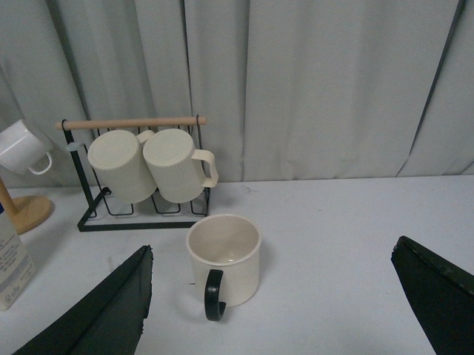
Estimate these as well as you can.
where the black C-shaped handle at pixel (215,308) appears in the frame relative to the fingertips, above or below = below
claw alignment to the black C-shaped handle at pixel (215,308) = 0.033 m left and 0.211 m down
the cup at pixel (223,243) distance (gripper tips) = 0.335 m
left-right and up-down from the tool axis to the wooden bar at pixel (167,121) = 0.124 m left and 0.087 m down
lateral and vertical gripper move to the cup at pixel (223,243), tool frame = 0.029 m left and 0.223 m down
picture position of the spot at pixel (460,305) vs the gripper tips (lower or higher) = lower
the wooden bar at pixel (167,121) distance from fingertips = 0.418 m
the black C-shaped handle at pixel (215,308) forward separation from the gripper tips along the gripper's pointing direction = 0.132 m
